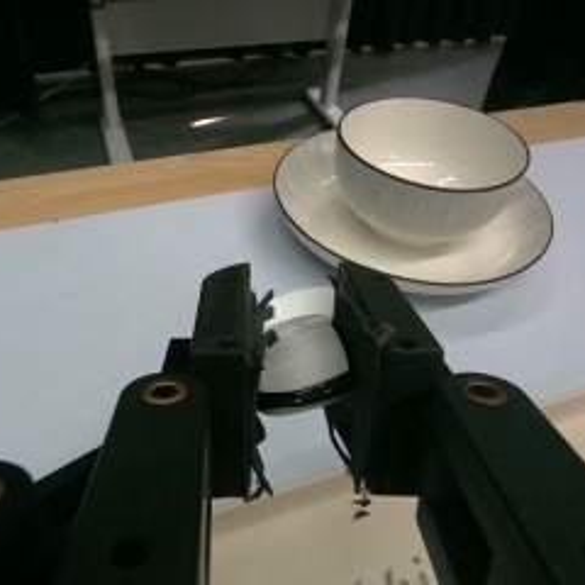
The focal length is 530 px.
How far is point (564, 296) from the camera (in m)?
0.331
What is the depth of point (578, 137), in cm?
52.7
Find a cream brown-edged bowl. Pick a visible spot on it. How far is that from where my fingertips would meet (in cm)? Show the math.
Where the fingertips would meet: at (288, 328), depth ~ 11.4 cm
Cream brown-edged bowl: at (432, 162), depth ~ 36.6 cm
Ahead = object depth - fingertip depth = 36.6 - 11.4 = 25.2 cm
Right of the fingertips ~ 12.1 cm
Down from the fingertips ~ -9.8 cm
Straight-line distance = sqrt(ahead**2 + right**2 + down**2) = sqrt(25.2**2 + 12.1**2 + (-9.8)**2) = 29.6 cm
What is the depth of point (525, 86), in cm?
147.0
